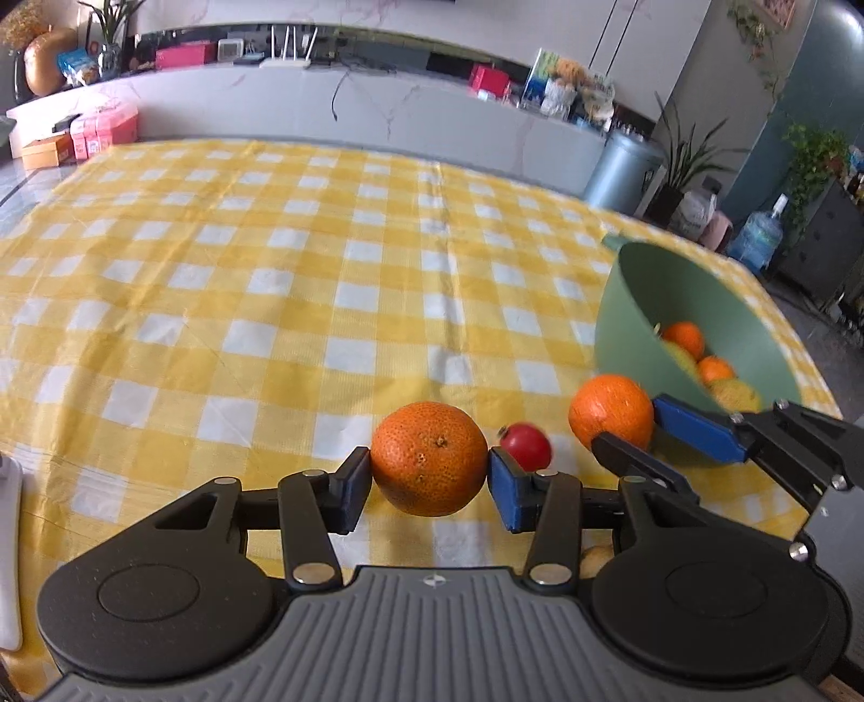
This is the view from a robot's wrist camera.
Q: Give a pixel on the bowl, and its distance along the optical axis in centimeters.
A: (627, 319), 22 centimetres
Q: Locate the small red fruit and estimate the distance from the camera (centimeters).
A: (527, 446), 21 centimetres
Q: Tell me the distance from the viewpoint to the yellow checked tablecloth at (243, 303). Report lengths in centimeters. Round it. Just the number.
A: 25
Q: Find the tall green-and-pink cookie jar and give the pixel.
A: not in view
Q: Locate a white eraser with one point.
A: no white eraser in this image
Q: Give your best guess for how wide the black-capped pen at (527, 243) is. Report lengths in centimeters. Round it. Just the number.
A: not in the image
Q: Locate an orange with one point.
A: (430, 459)
